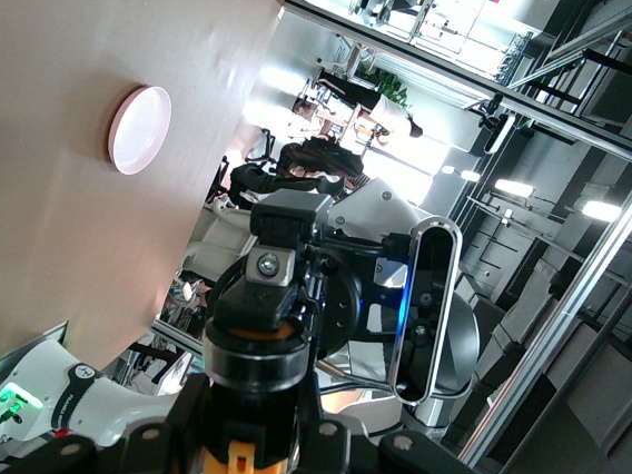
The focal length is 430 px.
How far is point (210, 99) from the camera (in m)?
1.12
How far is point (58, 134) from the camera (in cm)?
64.8
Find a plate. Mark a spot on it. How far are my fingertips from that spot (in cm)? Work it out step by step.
Where the fingertips would meet: at (252, 395), depth ~ 16.4 cm
Plate: at (140, 122), depth ~ 83.8 cm
Forward = object depth - fingertip depth = 83.8 - 16.4 = 67.4 cm
Right of the fingertips ~ -26.1 cm
Down from the fingertips ~ -27.7 cm
Straight-line distance = sqrt(forward**2 + right**2 + down**2) = sqrt(67.4**2 + (-26.1)**2 + (-27.7)**2) = 77.4 cm
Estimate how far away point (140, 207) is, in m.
1.03
